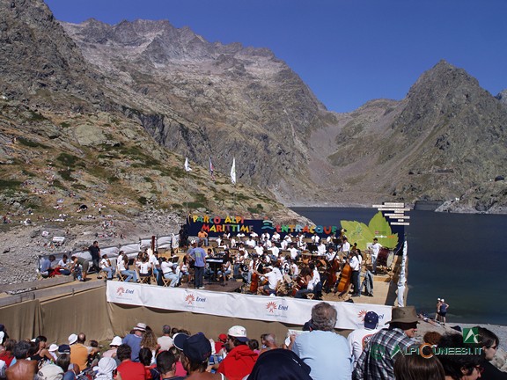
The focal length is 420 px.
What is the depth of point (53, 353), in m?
8.758
